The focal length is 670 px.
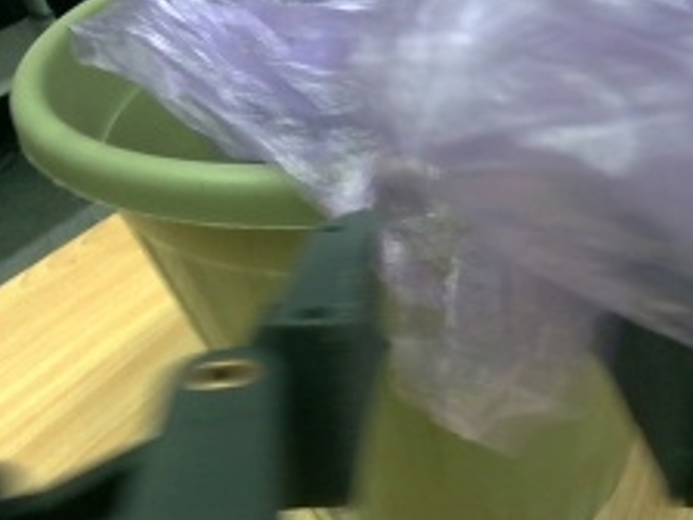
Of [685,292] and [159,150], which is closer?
[685,292]

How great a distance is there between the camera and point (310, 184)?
106 mm

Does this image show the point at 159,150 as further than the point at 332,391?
Yes

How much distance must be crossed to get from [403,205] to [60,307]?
39.8 centimetres

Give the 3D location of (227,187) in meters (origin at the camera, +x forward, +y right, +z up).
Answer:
(0.126, -0.021, 0.013)

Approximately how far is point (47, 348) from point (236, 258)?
31.0 cm

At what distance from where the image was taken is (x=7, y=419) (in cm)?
37.6

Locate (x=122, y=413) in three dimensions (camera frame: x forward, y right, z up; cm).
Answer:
(36.2, -11.3, -7.8)

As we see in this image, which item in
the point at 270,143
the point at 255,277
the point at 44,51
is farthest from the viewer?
the point at 44,51

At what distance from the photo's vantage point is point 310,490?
8.4 cm

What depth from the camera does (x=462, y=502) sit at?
0.220m

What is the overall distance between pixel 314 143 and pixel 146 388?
29.1cm

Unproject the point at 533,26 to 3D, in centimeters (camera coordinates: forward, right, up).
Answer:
(8.1, 2.3, 2.9)

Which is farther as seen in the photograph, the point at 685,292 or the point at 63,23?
the point at 63,23

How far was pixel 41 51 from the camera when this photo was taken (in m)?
0.201

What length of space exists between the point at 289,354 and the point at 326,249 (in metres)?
0.019

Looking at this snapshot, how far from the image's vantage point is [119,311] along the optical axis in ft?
1.413

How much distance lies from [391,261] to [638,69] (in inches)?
1.64

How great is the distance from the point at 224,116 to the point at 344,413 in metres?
0.070

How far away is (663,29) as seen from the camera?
7.6cm

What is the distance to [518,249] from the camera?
0.083 metres

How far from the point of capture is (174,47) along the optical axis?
14.5 cm

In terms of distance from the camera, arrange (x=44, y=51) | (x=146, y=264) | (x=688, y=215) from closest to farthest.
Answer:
(x=688, y=215), (x=44, y=51), (x=146, y=264)
